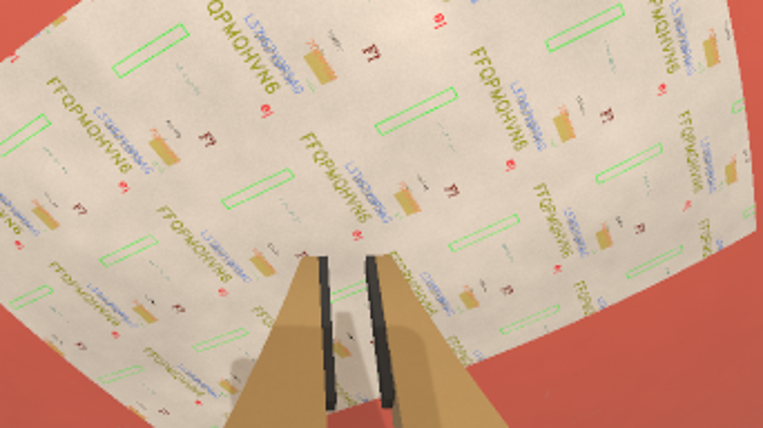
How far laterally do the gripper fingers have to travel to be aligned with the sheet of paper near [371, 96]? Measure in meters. 0.012 to the right
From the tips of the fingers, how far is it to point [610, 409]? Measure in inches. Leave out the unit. 9.7
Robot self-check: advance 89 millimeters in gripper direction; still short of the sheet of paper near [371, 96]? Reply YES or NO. NO
